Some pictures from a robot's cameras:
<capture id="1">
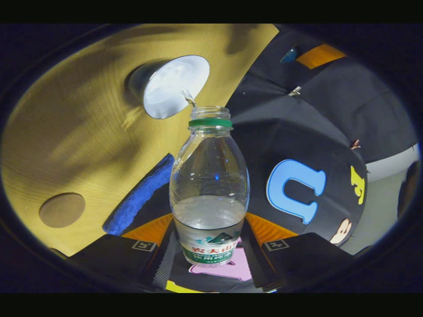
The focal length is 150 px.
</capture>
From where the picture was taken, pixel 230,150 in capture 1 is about 0.102 m away.
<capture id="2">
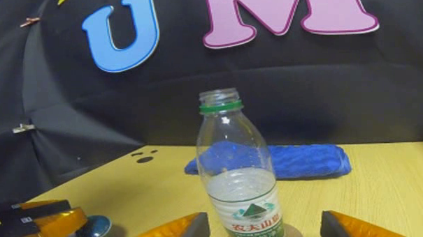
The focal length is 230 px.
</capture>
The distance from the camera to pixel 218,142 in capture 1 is 0.101 m.
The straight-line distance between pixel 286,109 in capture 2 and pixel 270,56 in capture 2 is 0.153 m.
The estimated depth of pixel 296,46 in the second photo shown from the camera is 0.481 m.
